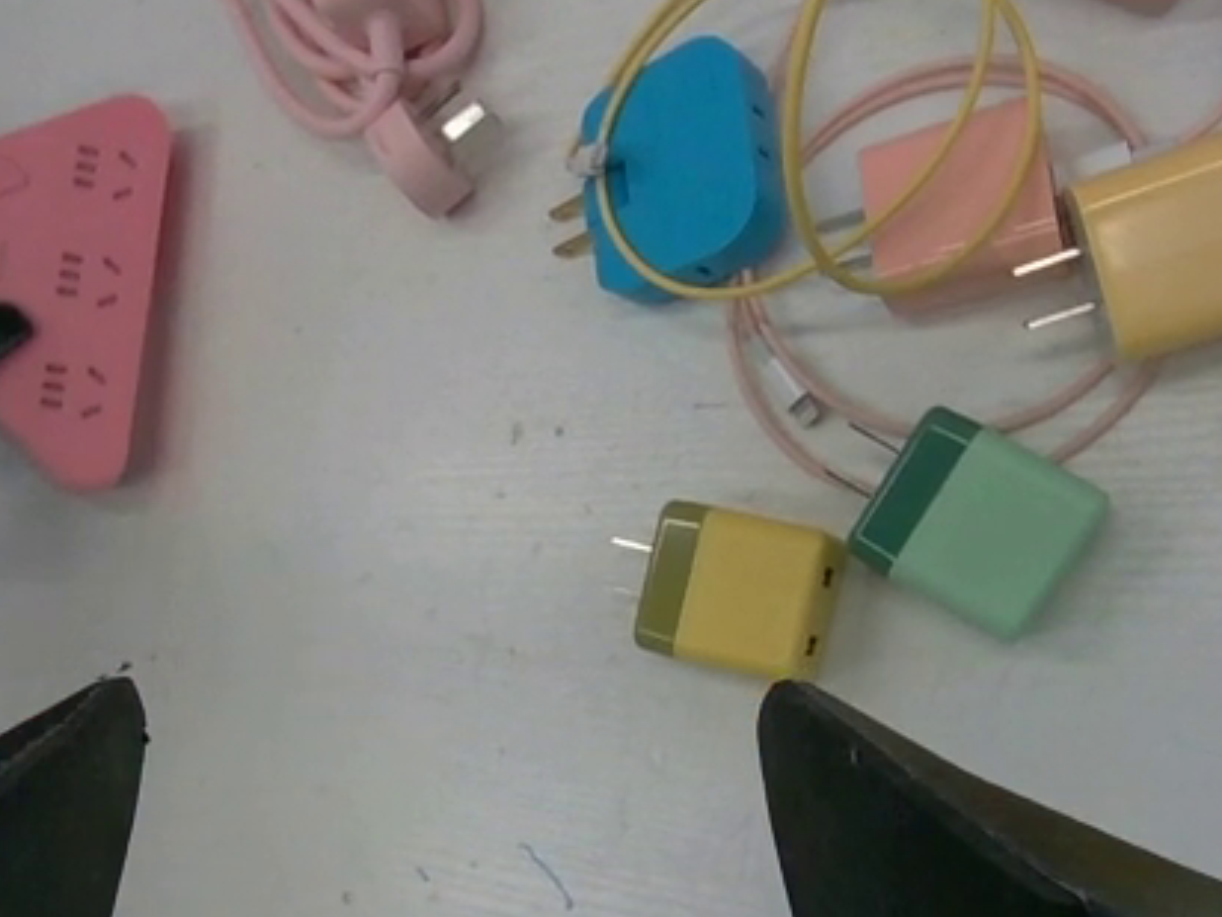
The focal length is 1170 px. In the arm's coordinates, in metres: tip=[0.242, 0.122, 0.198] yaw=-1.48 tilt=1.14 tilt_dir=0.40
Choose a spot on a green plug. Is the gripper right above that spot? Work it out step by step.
Green plug: at (974, 520)
Where the gripper would land: (845, 738)
Gap right in the image ~ 0.039 m
Gap up in the image ~ 0.048 m
Image right, in the arm's axes = (cos(yaw), sin(yaw)) = (cos(-1.48), sin(-1.48)) = (0.091, -0.996)
Image up, in the arm's axes = (-sin(yaw), cos(yaw)) = (0.996, 0.091)
Move = gap right * image right + gap up * image up = 0.039 * (0.091, -0.996) + 0.048 * (0.996, 0.091) = (0.051, -0.034) m
Target = tip + move = (0.242, 0.122) + (0.051, -0.034) = (0.293, 0.088) m
Distance to move = sqrt(0.051**2 + (-0.034)**2) = 0.061 m
Lined up (within 0.02 m)? 0.061 >= 0.02, so no
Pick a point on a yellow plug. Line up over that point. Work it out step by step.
Yellow plug: at (742, 586)
Where the gripper would land: (845, 738)
Gap right in the image ~ -0.016 m
Gap up in the image ~ 0.038 m
Image right, in the arm's axes = (cos(yaw), sin(yaw)) = (cos(-1.48), sin(-1.48)) = (0.091, -0.996)
Image up, in the arm's axes = (-sin(yaw), cos(yaw)) = (0.996, 0.091)
Move = gap right * image right + gap up * image up = -0.016 * (0.091, -0.996) + 0.038 * (0.996, 0.091) = (0.036, 0.019) m
Target = tip + move = (0.242, 0.122) + (0.036, 0.019) = (0.278, 0.141) m
Distance to move = sqrt(0.036**2 + 0.019**2) = 0.041 m
Already lined up (within 0.02 m)? 0.041 >= 0.02, so no
